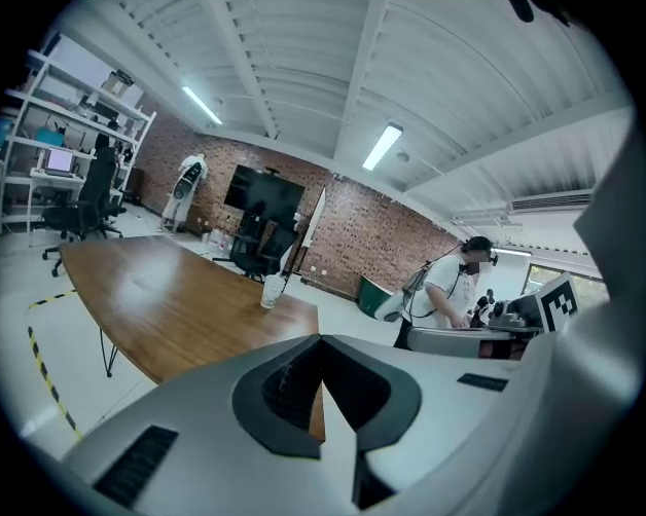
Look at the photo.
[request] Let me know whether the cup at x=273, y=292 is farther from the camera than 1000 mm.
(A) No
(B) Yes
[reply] A
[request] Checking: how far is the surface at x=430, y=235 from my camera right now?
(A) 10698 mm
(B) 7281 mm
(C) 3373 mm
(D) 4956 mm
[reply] C
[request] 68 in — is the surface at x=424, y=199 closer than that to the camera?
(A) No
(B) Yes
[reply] A
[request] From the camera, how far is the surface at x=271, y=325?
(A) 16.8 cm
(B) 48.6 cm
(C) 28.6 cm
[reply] B
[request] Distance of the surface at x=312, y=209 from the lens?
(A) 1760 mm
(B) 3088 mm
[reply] B
